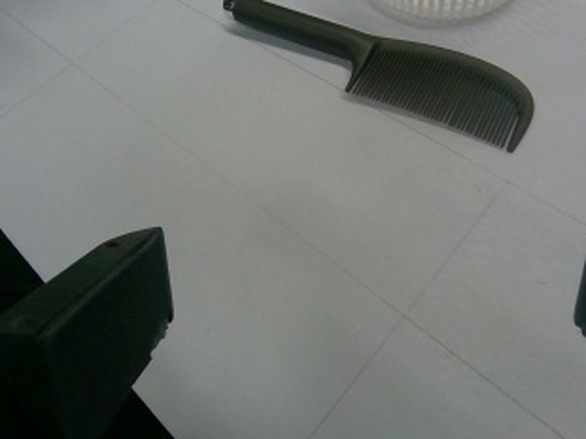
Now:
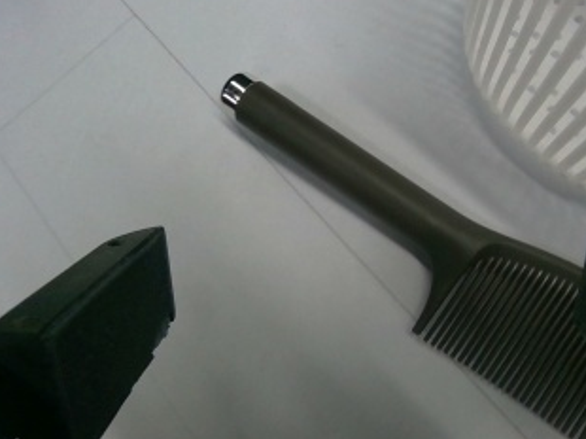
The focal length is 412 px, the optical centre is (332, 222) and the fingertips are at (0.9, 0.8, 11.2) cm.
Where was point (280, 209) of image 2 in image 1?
[261, 60]
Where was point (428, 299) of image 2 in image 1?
[350, 75]
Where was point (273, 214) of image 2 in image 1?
[257, 64]
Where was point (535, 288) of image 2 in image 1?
[414, 60]
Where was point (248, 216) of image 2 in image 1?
[242, 67]
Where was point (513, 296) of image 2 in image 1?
[400, 65]
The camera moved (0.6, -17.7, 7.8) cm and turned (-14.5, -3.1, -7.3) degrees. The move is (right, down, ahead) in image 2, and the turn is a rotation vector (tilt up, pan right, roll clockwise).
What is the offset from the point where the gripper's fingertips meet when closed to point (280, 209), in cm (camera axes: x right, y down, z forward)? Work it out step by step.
Same point in image 1: (261, 60)
Lens distortion: small
With the camera's turn undone = (261, 60) rotated by (14.5, 3.1, 7.3) degrees = (306, -83)
Parallax in y = -83 - 209 = -292 px
Pixels from centre = -83 - 222 = -305 px
Depth = (focal length * move down - pixels from centre * move ahead) / parallax = (412 * (-17.7) - (-305) * 7.8) / (-292) = (-7292.4 - (-2379)) / (-292) = -4913.4 / (-292) = 16.8 cm
Right of the camera = (x - centre x) * depth / focal length = (280 - 332) * 16.8 / 412 = -2.1 cm
Down from the camera = (y - centre y) * depth / focal length = (209 - 222) * 16.8 / 412 = -0.5 cm
From the fingertips = (right, down, depth) - fingertips = (-2.1, -0.5, 16.8) - (0.9, 0.8, 11.2) = (-3.0, -1.3, 5.6) cm
Would the fingertips close on that exact spot? no
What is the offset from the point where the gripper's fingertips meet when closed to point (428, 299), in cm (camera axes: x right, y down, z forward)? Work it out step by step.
Same point in image 1: (350, 75)
Lens distortion: small
With the camera's turn undone = (350, 75) rotated by (14.5, 3.1, 7.3) degrees = (405, -53)
Parallax in y = -53 - 299 = -352 px
Pixels from centre = -53 - 222 = -275 px
Depth = (focal length * move down - pixels from centre * move ahead) / parallax = (412 * (-17.7) - (-275) * 7.8) / (-352) = (-7292.4 - (-2145)) / (-352) = -5147.4 / (-352) = 14.6 cm
Right of the camera = (x - centre x) * depth / focal length = (428 - 332) * 14.6 / 412 = 3.4 cm
Down from the camera = (y - centre y) * depth / focal length = (299 - 222) * 14.6 / 412 = 2.7 cm
From the fingertips = (right, down, depth) - fingertips = (3.4, 2.7, 14.6) - (0.9, 0.8, 11.2) = (2.5, 1.9, 3.4) cm
Would the fingertips close on that exact spot? no
